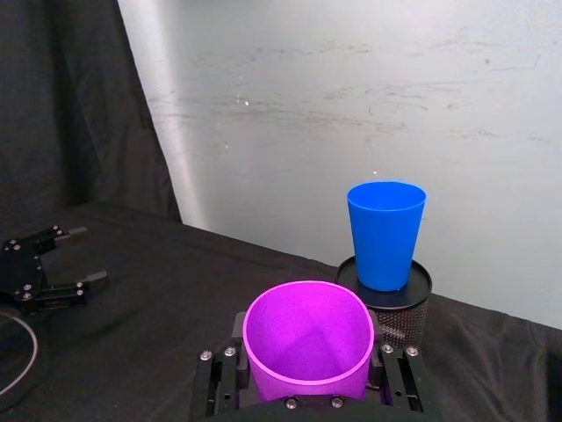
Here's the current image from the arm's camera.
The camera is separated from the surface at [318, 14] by 666 millimetres.
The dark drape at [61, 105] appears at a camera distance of 767 millimetres.
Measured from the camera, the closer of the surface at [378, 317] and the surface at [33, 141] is the surface at [378, 317].
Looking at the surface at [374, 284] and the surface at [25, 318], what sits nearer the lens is the surface at [374, 284].
